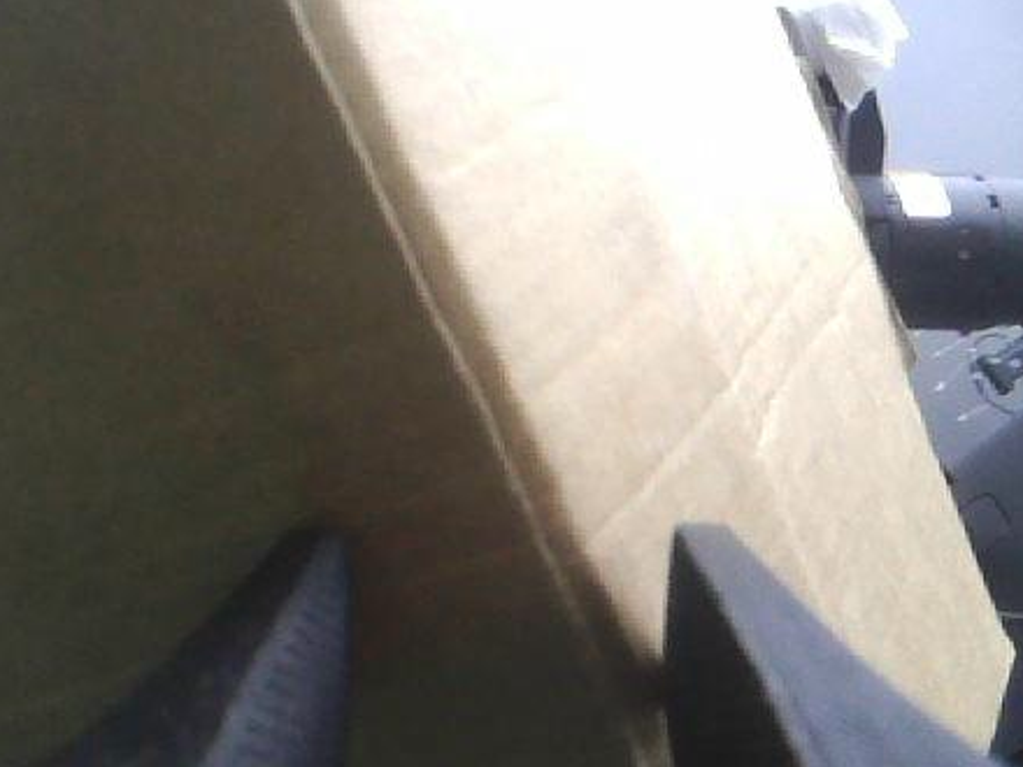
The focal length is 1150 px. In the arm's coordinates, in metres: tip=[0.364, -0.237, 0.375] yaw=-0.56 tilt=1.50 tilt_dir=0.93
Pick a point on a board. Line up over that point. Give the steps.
Board: at (119, 270)
Where the gripper would land: (517, 607)
Gap right in the image ~ -0.052 m
Gap up in the image ~ 0.011 m
Image right, in the arm's axes = (cos(yaw), sin(yaw)) = (cos(-0.56), sin(-0.56)) = (0.847, -0.531)
Image up, in the arm's axes = (-sin(yaw), cos(yaw)) = (0.531, 0.847)
Move = gap right * image right + gap up * image up = -0.052 * (0.847, -0.531) + 0.011 * (0.531, 0.847) = (-0.038, 0.037) m
Goal = tip + move = (0.364, -0.237) + (-0.038, 0.037) = (0.326, -0.200) m
Length of the move = sqrt((-0.038)**2 + 0.037**2) = 0.053 m
Lined up before moving (within 0.02 m)? 0.053 >= 0.02, so no
